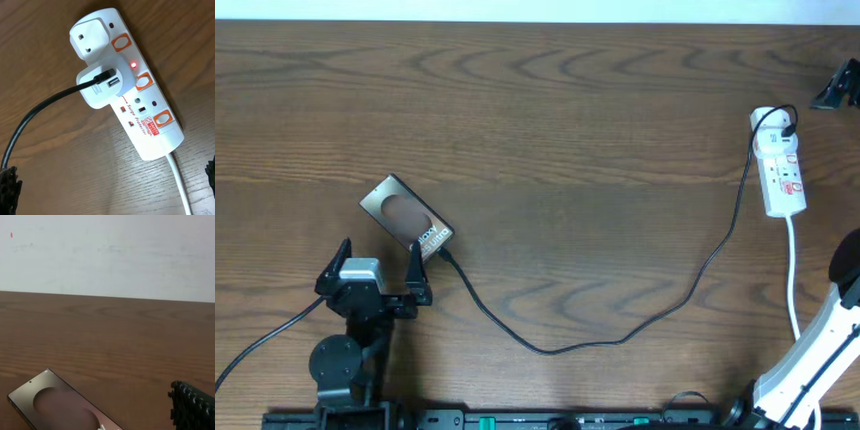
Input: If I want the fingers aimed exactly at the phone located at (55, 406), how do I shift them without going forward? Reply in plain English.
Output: Relative to where the gripper currently aims, the phone located at (55, 406) lies 3.8 centimetres to the left and 14.7 centimetres down.
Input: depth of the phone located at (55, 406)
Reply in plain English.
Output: The phone located at (55, 406) is at a depth of 26.5 centimetres.
